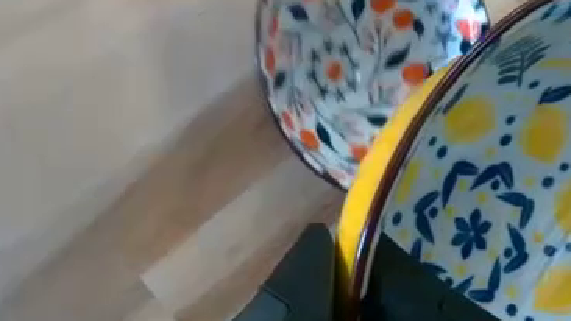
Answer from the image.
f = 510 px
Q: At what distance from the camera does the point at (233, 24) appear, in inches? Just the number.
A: 9.5
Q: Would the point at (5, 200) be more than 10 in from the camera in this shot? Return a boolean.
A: false
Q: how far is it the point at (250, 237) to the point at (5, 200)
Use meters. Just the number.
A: 0.105
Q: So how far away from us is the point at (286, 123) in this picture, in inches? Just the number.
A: 8.8
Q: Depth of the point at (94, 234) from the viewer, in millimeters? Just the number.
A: 215
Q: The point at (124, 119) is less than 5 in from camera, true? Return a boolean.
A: false
